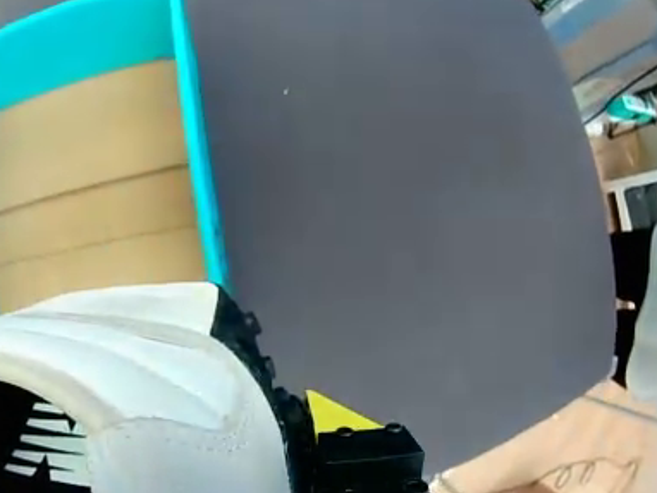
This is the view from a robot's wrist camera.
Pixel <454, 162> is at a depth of 0.441 m.
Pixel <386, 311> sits 0.406 m from the camera.
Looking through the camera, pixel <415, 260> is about 0.418 m away.
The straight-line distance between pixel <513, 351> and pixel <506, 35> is 0.505 m.
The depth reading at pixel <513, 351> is 0.451 m.
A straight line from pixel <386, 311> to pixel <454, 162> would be 0.208 m long.
